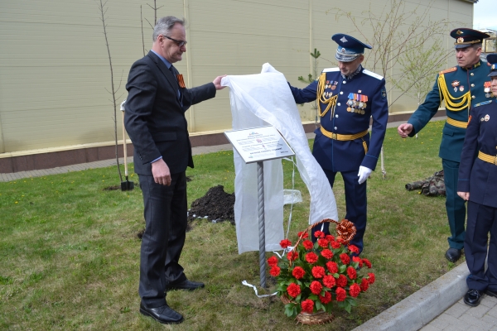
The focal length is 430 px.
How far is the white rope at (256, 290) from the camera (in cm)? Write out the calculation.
Edge pixels: (241, 282), (276, 295)
Physical size ≈ 30.2 cm
Apparent size = √((276 − 241)² + (295 − 282)²) = 37 px
Distance = focal length × physical size / apparent size = 430 × 30.2 / 37 = 351.0 cm
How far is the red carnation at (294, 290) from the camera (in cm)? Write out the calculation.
Edge pixels: (293, 282), (293, 298)
Physical size ≈ 9.9 cm
Apparent size = 298 − 282 = 16 px
Distance = focal length × physical size / apparent size = 430 × 9.9 / 16 = 266.1 cm
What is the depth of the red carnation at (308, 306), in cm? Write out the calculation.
Edge pixels: (307, 299), (307, 313)
Physical size ≈ 9.2 cm
Apparent size = 313 − 299 = 14 px
Distance = focal length × physical size / apparent size = 430 × 9.2 / 14 = 282.6 cm
